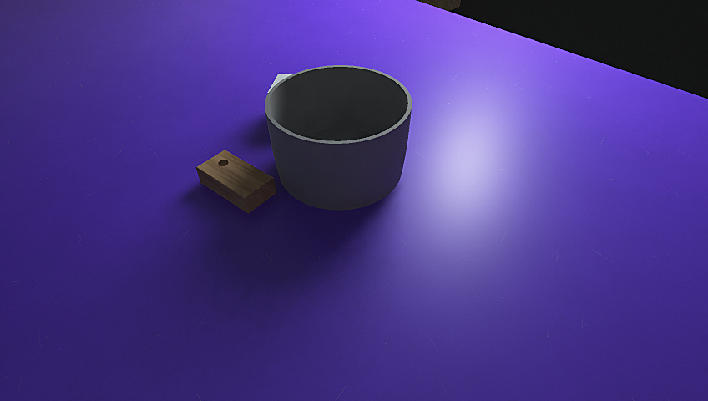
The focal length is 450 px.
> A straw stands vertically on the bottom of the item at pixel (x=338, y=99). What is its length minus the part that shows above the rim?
0.063 metres
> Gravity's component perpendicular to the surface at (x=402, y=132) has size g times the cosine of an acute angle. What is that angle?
89 degrees
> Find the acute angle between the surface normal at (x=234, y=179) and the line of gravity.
0 degrees
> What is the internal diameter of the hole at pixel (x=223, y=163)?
0.009 metres
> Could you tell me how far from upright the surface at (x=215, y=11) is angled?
90 degrees
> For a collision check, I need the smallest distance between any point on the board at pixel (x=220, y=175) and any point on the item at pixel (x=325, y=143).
0.007 metres
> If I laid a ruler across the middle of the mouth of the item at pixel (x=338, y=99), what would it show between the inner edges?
0.109 metres
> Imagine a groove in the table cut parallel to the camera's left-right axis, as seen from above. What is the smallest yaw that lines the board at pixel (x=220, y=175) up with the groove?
38 degrees
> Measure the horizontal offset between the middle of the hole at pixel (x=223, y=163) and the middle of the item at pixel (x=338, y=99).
0.099 metres
